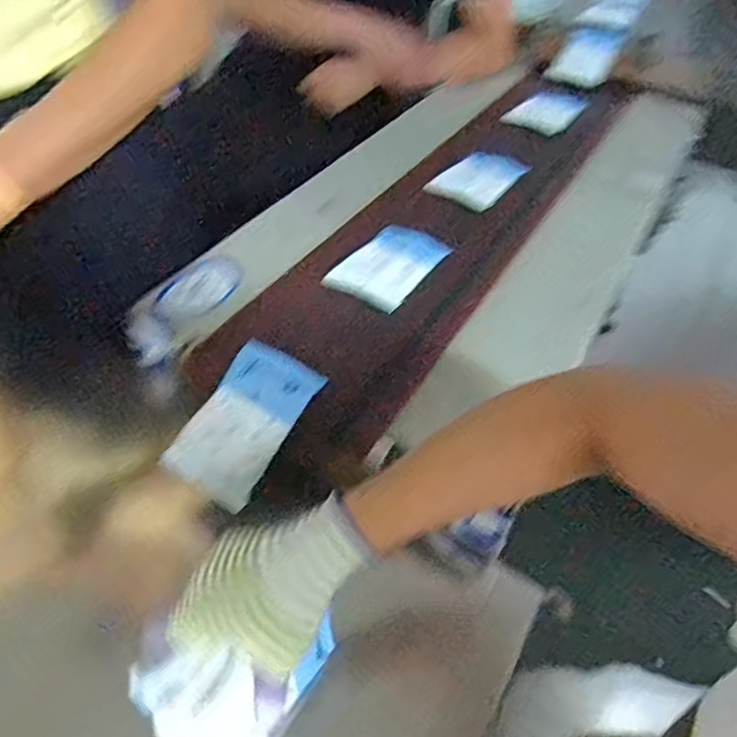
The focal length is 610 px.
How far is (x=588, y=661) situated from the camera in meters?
0.648

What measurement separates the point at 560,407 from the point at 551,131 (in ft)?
2.397

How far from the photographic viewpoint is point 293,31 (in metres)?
1.207

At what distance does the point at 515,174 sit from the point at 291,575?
0.671 metres

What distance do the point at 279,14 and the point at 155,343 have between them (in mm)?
866

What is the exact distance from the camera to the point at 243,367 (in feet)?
1.806

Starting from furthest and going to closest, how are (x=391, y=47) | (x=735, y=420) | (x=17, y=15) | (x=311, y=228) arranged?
1. (x=391, y=47)
2. (x=311, y=228)
3. (x=17, y=15)
4. (x=735, y=420)

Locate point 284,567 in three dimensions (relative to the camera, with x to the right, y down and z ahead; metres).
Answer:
(-0.051, 0.121, 0.373)

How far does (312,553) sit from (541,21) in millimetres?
1186

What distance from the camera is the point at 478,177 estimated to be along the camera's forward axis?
81.7cm

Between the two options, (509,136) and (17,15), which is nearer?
(17,15)

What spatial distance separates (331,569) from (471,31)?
3.176 feet

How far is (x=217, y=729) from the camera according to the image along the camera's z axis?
0.384 m

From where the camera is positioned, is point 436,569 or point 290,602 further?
point 436,569

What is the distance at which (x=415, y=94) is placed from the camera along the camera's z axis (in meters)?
1.148

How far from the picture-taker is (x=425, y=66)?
3.635ft

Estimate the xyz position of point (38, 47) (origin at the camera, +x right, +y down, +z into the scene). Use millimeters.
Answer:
(-282, -275, 525)

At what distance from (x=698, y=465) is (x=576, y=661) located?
433mm

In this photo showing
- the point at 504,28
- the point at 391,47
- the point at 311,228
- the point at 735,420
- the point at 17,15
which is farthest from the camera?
the point at 391,47

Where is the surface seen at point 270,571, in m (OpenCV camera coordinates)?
(-0.060, 0.124, 0.373)

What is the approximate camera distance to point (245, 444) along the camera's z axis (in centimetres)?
52.8

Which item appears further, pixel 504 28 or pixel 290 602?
pixel 504 28

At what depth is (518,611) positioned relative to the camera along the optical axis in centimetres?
59.4
